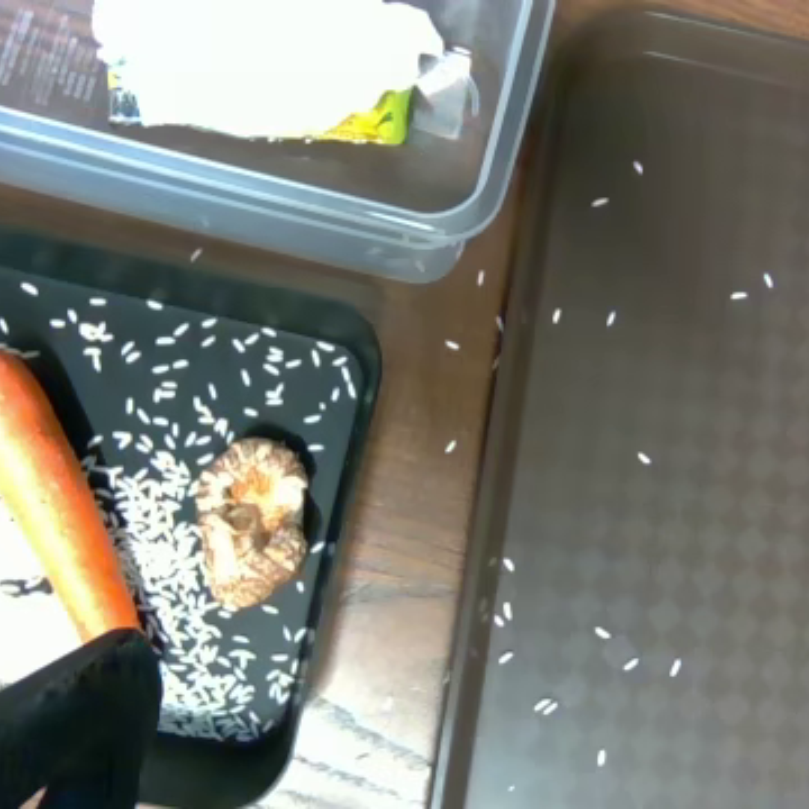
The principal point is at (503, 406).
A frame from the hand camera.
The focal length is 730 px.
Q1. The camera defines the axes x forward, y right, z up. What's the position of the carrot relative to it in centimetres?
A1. [26.5, -18.4, -0.1]

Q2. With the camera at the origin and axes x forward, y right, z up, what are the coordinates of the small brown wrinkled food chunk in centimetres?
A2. [28.2, -9.7, -3.0]

